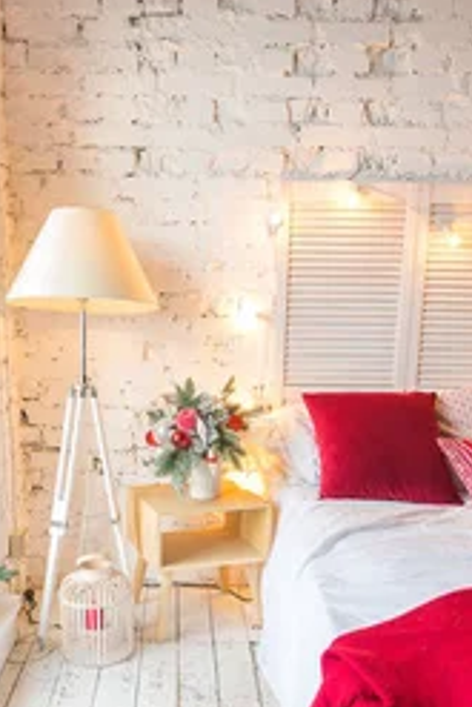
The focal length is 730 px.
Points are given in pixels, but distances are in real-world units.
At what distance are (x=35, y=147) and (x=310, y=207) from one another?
3.47 ft

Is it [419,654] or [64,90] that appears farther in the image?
[64,90]

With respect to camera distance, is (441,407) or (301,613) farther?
(441,407)

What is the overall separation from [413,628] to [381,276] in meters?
1.75

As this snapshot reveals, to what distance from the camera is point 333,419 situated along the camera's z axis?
8.48 feet

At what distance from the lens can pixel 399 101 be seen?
297cm

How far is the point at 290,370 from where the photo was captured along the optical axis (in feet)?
9.74

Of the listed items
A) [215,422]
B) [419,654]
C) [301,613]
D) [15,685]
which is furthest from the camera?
[215,422]

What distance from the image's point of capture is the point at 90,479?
2935 millimetres

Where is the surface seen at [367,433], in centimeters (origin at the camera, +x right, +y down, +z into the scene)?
(46, 30, 253)

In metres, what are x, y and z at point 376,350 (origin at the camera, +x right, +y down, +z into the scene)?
(0.56, 0.02, 3.00)

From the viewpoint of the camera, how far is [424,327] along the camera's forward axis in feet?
9.85

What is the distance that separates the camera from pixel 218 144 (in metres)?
2.92

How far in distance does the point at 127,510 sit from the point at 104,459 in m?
0.34

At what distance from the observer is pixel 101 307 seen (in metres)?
2.76

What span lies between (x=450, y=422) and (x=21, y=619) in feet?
5.78

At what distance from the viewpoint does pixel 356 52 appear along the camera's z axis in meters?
2.95

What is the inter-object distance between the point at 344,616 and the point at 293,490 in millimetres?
972

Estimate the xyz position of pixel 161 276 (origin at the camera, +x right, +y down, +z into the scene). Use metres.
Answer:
(-0.29, -0.27, 2.93)

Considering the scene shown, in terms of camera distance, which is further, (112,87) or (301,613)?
(112,87)

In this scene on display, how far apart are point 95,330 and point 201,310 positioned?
43 centimetres

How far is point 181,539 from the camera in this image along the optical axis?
2.69 m

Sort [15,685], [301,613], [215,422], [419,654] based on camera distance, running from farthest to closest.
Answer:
[215,422], [15,685], [301,613], [419,654]
